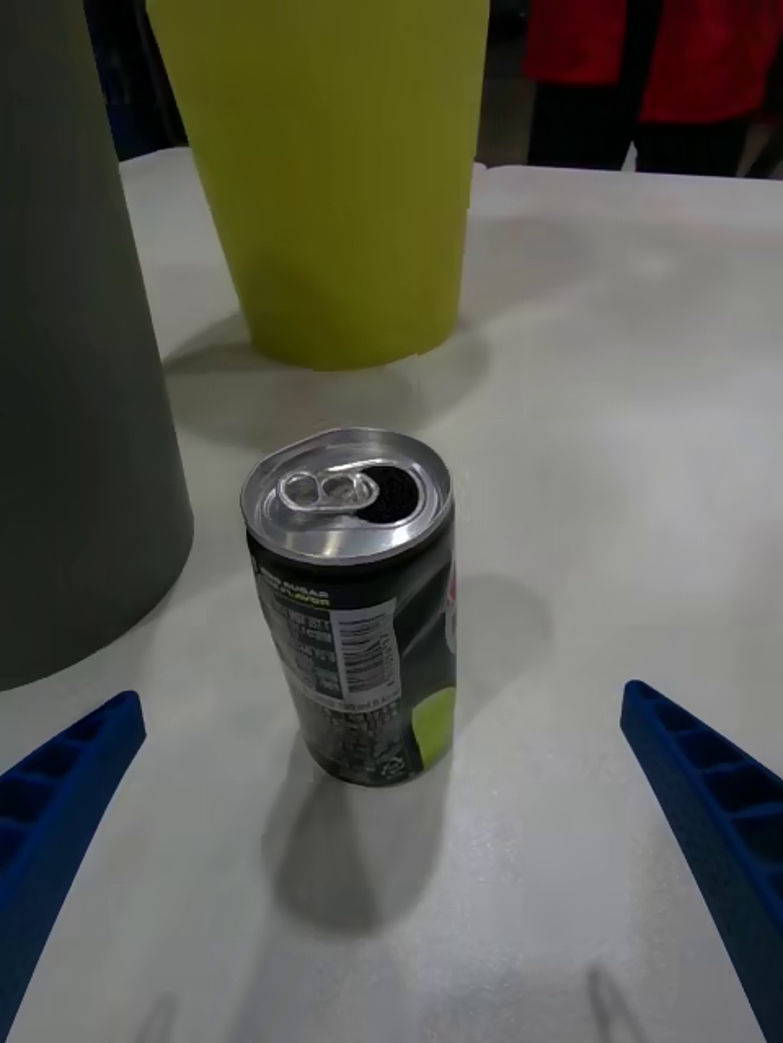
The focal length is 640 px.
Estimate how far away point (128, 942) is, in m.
0.177
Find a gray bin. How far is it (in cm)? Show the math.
Pixel: (75, 360)
Edges: (97, 72), (97, 651)
Span in pixels = 651 - 72 = 579 px
True span ≈ 20.3 cm
Depth = focal length · true span / span in pixels = 640 · 20.3 / 579 = 22.4 cm
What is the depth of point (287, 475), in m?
0.162
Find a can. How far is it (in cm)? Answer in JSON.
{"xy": [361, 618], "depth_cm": 15.1}
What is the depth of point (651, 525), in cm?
29.2
